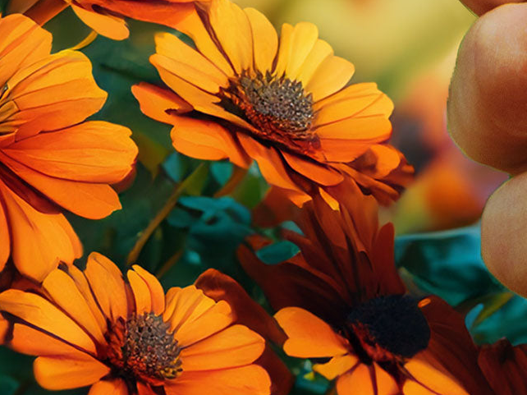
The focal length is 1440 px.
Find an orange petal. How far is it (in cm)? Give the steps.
Position in the image: (75, 153)
Endpoints: (4, 156), (136, 153)
Span in the image = sqrt((136 - 4)^2 + (156 - 153)^2) = 132 px
True span ≈ 1.8 cm
Distance from the camera = focal length * true span / span in the image = 1440 * 1.8 / 132 = 19.6 cm
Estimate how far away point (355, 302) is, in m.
0.203
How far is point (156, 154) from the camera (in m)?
0.203
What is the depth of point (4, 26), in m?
0.198
